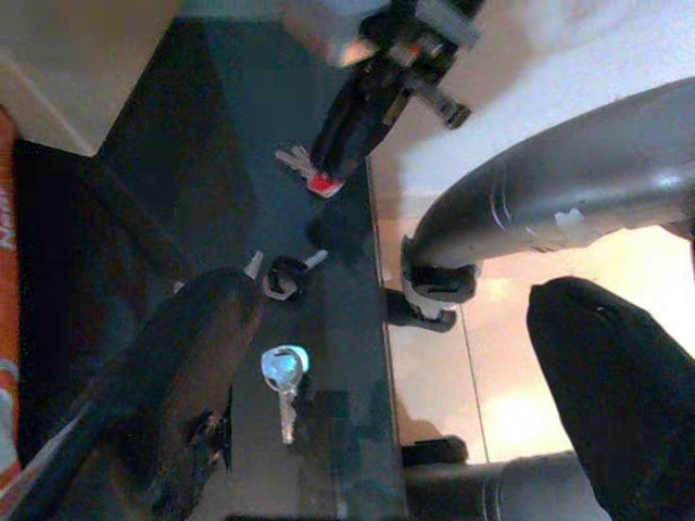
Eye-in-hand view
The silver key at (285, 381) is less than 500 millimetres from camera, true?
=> yes
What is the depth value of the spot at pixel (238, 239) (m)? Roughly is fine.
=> 0.29 metres.
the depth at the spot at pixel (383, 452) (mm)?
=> It's about 260 millimetres away.
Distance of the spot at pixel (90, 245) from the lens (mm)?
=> It's 278 millimetres away.
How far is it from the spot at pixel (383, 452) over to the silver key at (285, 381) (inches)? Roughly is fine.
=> The distance is about 3 inches.
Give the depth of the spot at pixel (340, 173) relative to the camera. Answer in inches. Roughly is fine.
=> The camera is 11 inches from the spot at pixel (340, 173).
